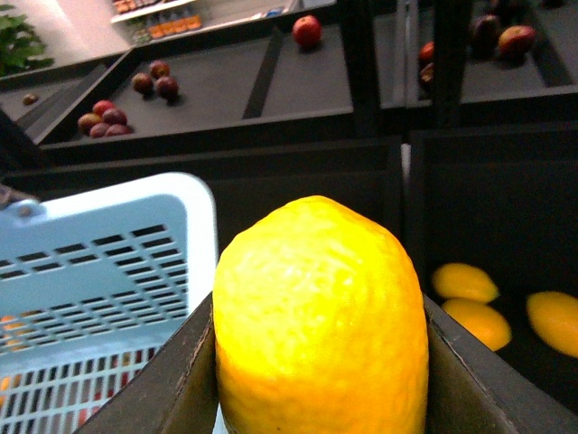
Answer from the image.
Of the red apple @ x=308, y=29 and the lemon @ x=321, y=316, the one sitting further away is the red apple.
